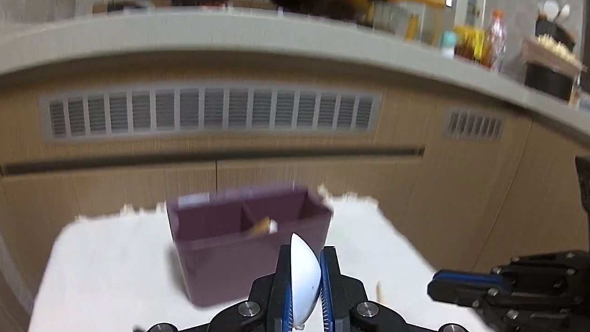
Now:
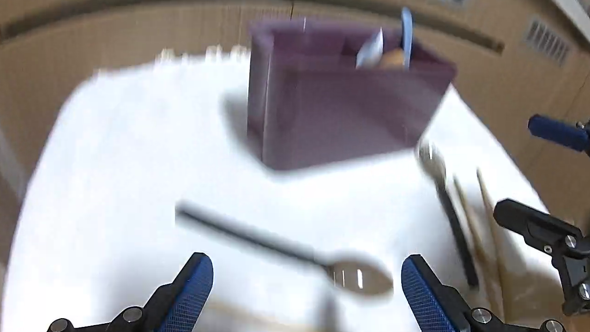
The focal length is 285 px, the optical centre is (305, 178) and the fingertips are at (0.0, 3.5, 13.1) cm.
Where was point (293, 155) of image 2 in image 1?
[206, 294]
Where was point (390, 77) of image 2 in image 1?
[264, 239]
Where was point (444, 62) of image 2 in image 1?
[326, 209]
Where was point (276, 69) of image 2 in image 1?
[180, 243]
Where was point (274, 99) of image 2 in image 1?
[183, 258]
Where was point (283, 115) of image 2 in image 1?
[190, 266]
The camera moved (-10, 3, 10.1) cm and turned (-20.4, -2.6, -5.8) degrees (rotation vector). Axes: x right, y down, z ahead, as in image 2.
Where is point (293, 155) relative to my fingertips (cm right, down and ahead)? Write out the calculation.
In image 1: (206, 294)
Lens distortion: too large to triangulate
Depth by eye ≈ 22.6 cm
Right of the camera = (x − centre x) × depth ÷ focal length = (293 − 305) × 22.6 ÷ 285 = -1.0 cm
Down from the camera = (y − centre y) × depth ÷ focal length = (155 − 178) × 22.6 ÷ 285 = -1.8 cm
From the fingertips = (right, down, depth) − fingertips = (-1.0, -1.8, 22.6) − (0.0, 3.5, 13.1) = (-1.0, -5.3, 9.5) cm
Between the fingers? no
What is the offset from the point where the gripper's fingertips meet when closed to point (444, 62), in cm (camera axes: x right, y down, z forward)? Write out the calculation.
In image 1: (326, 209)
Lens distortion: too large to triangulate
Depth by eye ≈ 24.7 cm
Right of the camera ≈ 14.1 cm
Down from the camera ≈ -11.8 cm
From the fingertips = (right, down, depth) − fingertips = (14.1, -11.8, 24.7) − (0.0, 3.5, 13.1) = (14.1, -15.3, 11.6) cm
Between the fingers? no
